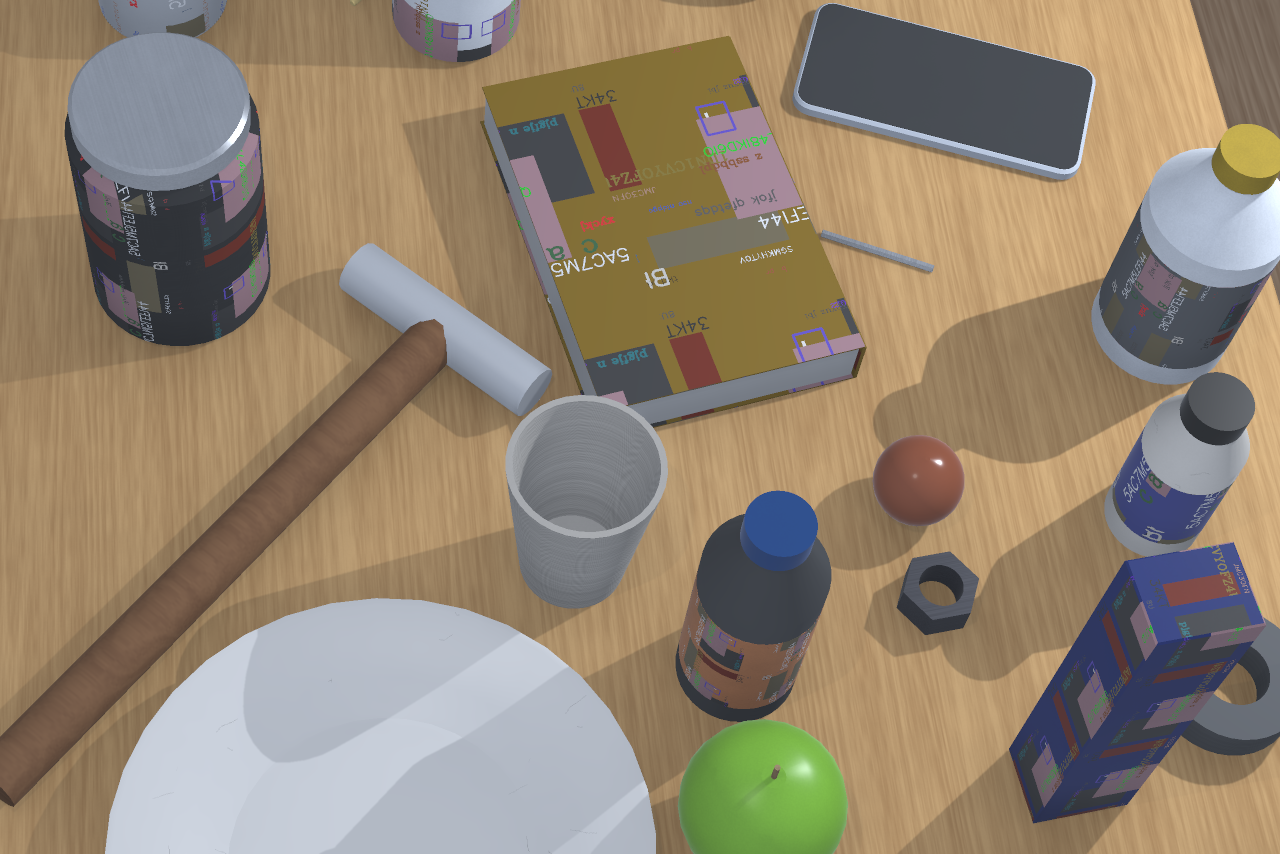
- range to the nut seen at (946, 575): 1087 millimetres
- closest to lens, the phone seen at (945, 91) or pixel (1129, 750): Pixel (1129, 750)
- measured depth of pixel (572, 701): 1025 millimetres
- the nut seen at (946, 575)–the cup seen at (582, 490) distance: 174 millimetres
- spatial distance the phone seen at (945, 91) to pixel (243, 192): 393 millimetres
